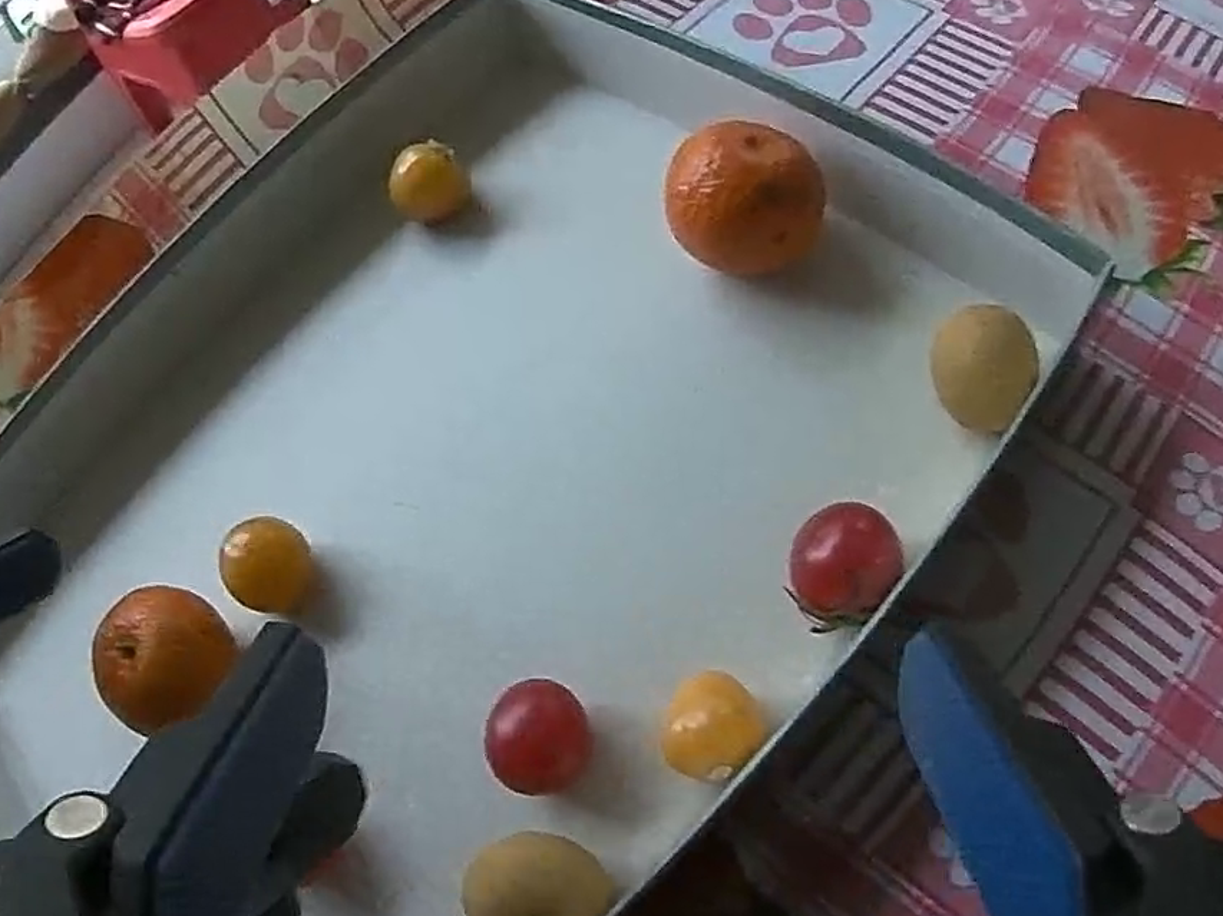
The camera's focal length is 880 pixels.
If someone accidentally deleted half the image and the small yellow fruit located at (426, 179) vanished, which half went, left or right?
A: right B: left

B

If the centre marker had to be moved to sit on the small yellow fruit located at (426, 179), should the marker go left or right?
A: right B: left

B

